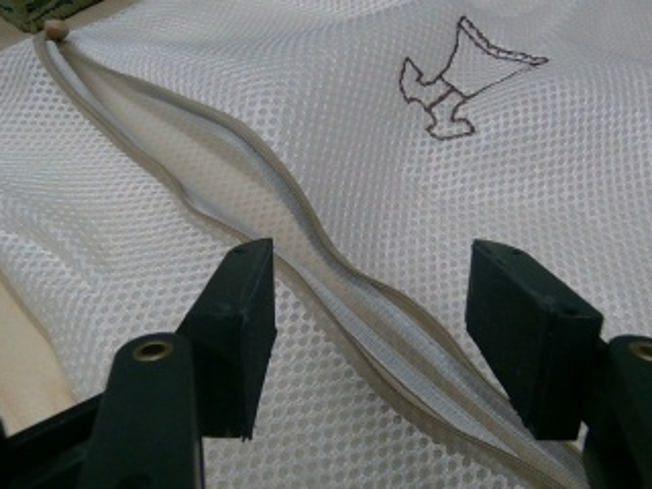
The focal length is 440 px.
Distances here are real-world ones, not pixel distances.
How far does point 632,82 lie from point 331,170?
0.467 feet

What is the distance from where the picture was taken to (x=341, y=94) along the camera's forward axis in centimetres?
17.4

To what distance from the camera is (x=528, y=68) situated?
20.3 cm

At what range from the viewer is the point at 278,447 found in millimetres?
128

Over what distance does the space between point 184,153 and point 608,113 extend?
0.182m

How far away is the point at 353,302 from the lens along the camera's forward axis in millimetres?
150

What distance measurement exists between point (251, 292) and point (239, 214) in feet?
0.318

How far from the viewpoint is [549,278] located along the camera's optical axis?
3.20 inches

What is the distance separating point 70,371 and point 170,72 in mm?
119

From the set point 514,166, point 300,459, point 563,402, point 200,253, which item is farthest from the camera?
point 514,166

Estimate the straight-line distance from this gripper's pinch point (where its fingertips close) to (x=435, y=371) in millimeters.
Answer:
48

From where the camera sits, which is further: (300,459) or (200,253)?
(200,253)

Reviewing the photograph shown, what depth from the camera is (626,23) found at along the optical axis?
0.799 feet

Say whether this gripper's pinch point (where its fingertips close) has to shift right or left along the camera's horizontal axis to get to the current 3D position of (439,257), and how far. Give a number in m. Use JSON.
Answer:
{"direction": "right", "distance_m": 0.031}

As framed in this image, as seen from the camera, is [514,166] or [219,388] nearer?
[219,388]

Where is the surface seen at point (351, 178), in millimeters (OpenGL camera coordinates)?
(10, 26, -171)

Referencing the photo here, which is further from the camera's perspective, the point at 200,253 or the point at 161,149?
the point at 161,149

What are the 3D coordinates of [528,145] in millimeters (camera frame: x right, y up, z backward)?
(86, 42, -185)

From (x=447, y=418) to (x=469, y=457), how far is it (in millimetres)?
12

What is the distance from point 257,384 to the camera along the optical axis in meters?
0.081

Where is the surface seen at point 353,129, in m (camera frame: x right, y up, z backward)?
(0.011, 0.046, -0.175)

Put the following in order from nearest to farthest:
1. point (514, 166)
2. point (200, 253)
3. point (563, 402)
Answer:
point (563, 402)
point (200, 253)
point (514, 166)

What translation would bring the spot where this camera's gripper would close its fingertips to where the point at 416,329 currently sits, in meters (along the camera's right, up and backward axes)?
(0.019, -0.020, -0.034)

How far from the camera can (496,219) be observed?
171mm

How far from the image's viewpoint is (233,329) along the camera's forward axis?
7.1cm

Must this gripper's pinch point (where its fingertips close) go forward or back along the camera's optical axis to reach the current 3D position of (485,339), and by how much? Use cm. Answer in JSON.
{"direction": "back", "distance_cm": 1.9}

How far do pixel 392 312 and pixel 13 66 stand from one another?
209 millimetres
